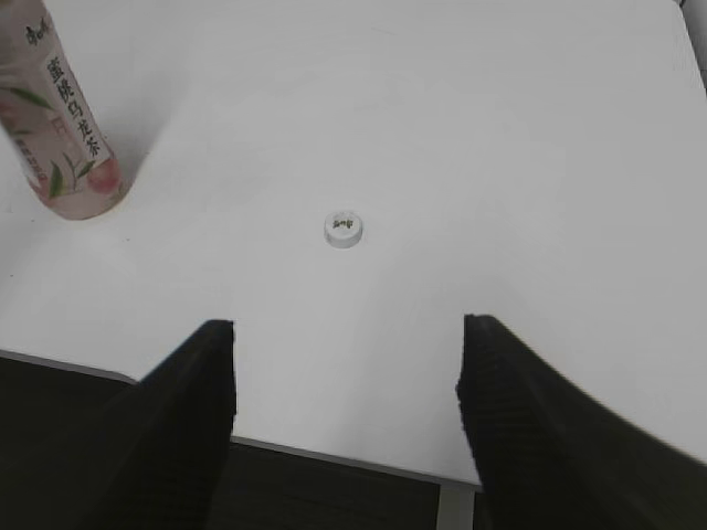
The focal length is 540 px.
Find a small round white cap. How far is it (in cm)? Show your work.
Pixel: (345, 231)
Edge pixels: (324, 230), (362, 230)
Size in the image = 362 − 324 = 38 px
Physical size ≈ 3.0 cm
Distance = focal length × physical size ÷ size in the image = 540 × 3.0 ÷ 38 = 42.6 cm
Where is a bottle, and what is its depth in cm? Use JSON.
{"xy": [55, 123], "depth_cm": 36.7}
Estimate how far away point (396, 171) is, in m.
0.470
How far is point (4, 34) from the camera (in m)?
0.312
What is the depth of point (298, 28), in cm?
58.8
